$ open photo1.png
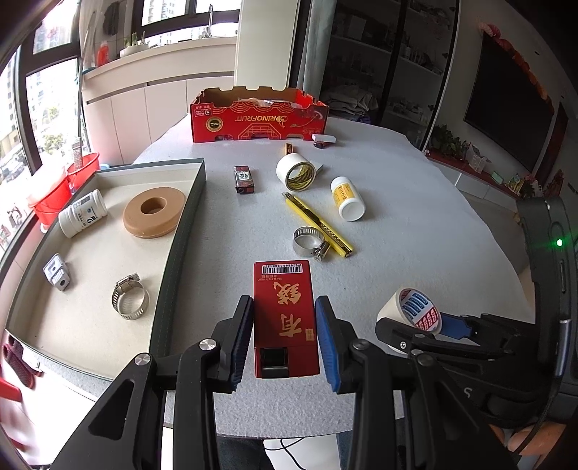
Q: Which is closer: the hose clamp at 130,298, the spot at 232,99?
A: hose clamp at 130,298
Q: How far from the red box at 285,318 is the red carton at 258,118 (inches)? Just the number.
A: 16.3
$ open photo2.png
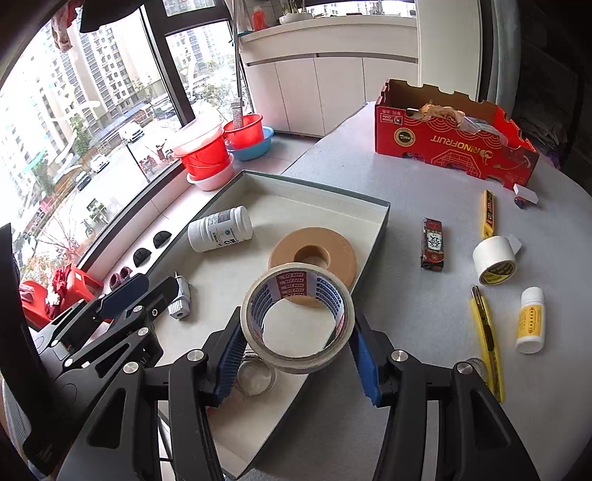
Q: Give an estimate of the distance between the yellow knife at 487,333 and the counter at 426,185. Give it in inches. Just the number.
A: 8.5
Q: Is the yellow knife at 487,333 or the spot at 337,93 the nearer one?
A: yellow knife at 487,333
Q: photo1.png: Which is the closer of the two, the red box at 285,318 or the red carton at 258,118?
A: red box
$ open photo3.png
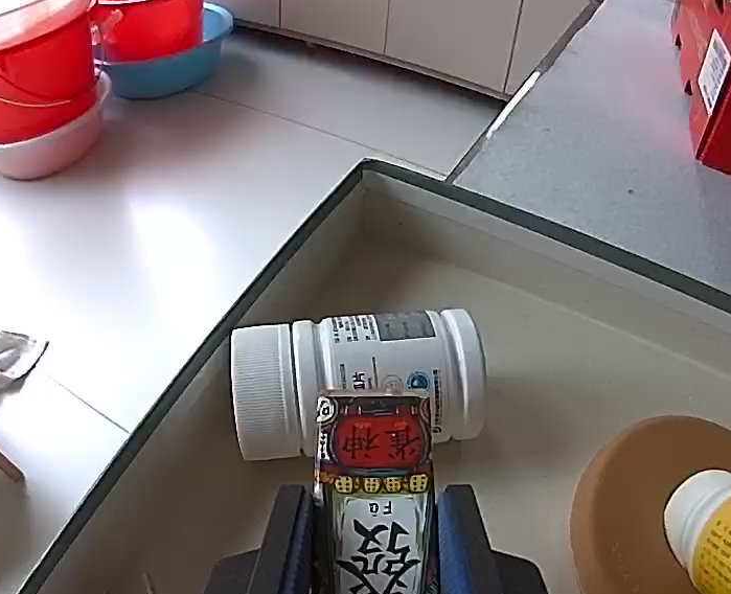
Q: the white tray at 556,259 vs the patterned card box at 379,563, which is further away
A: white tray
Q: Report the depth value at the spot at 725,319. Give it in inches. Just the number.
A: 8.2
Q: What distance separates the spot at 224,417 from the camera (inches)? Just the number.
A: 7.3
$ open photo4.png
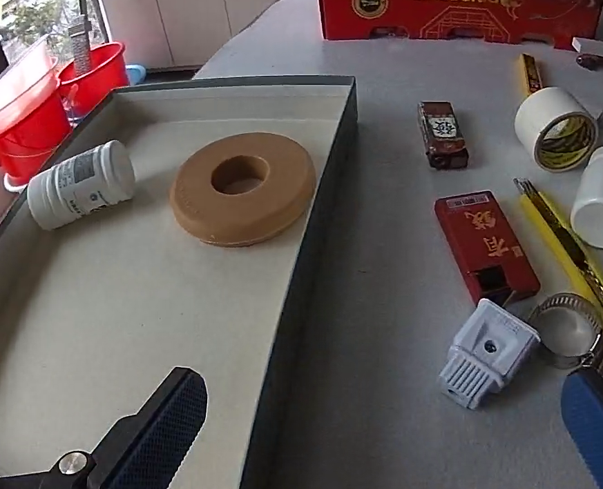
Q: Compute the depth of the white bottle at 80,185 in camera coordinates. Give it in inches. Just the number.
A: 9.2
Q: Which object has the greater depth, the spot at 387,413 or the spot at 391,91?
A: spot at 391,91
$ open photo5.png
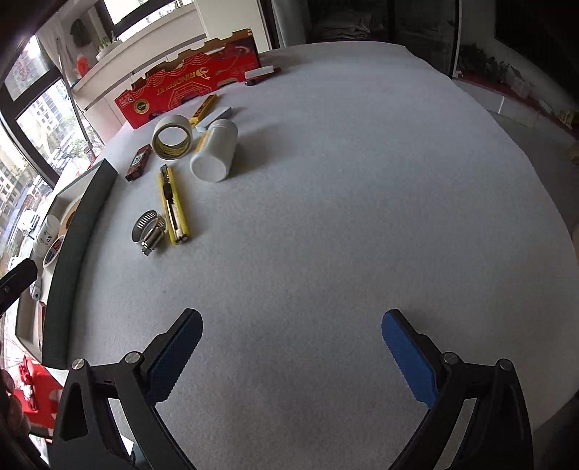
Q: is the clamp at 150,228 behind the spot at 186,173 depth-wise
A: Nope.
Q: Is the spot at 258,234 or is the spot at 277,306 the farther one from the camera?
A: spot at 258,234
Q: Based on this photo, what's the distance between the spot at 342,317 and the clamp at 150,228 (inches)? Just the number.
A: 6.8
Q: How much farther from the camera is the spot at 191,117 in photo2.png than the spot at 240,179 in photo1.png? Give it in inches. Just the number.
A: 34.7
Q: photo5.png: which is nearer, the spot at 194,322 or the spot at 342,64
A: spot at 194,322
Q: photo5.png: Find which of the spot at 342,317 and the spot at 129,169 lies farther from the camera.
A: spot at 129,169
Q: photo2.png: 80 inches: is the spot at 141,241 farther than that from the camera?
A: Nope.
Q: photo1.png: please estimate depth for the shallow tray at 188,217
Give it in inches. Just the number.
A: 8.7
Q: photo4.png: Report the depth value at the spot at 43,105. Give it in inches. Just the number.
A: 41.6
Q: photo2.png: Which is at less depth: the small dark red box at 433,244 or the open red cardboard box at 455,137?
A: small dark red box
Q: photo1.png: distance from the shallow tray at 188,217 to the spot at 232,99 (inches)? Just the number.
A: 19.9
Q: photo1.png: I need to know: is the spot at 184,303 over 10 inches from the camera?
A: Nope.
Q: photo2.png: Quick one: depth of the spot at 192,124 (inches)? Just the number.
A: 40.8
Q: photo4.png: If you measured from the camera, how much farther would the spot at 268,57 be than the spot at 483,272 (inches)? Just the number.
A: 7.8
